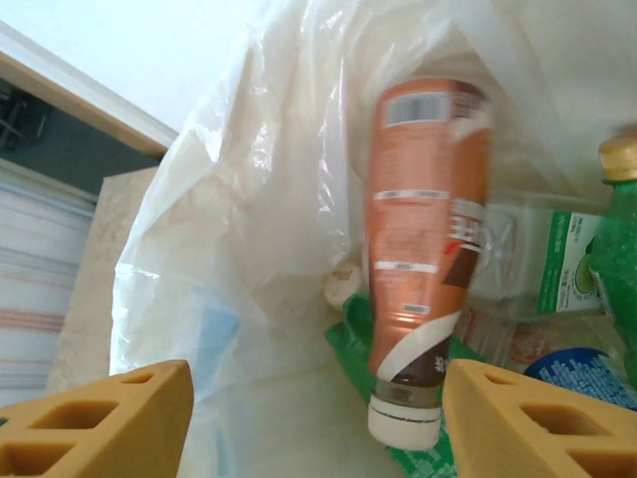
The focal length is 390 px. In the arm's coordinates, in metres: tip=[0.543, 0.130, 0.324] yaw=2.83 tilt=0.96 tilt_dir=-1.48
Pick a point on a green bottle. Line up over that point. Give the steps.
Green bottle: pixel (613, 258)
Going straight down, the gripper lands at: (418, 385)
Offset right in the image ≈ 0.086 m
Offset up in the image ≈ 0.059 m
Image right, in the arm's axes = (cos(yaw), sin(yaw)) = (cos(2.83), sin(2.83)) = (-0.952, 0.307)
Image up, in the arm's axes = (-sin(yaw), cos(yaw)) = (-0.307, -0.952)
Move = offset right × image right + offset up × image up = 0.086 × (-0.952, 0.307) + 0.059 × (-0.307, -0.952) = (-0.100, -0.030) m
Target = tip + move = (0.543, 0.130) + (-0.100, -0.030) = (0.443, 0.100) m
Distance to move = √((-0.100)² + (-0.030)²) = 0.104 m
Lined up already (within 0.02 m)? 0.104 ≥ 0.02, so no
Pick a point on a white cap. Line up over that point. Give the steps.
White cap: pixel (401, 427)
Going straight down, the gripper lands at: (418, 385)
Offset right in the image ≈ -0.008 m
Offset up in the image ≈ -0.016 m
Image right, in the arm's axes = (cos(yaw), sin(yaw)) = (cos(2.83), sin(2.83)) = (-0.952, 0.307)
Image up, in the arm's axes = (-sin(yaw), cos(yaw)) = (-0.307, -0.952)
Move = offset right × image right + offset up × image up = -0.008 × (-0.952, 0.307) + (-0.016) × (-0.307, -0.952) = (0.013, 0.013) m
Target = tip + move = (0.543, 0.130) + (0.013, 0.013) = (0.556, 0.143) m
Distance to move = √(0.013² + 0.013²) = 0.018 m
Lined up already (within 0.02 m)? 0.018 < 0.02, so yes
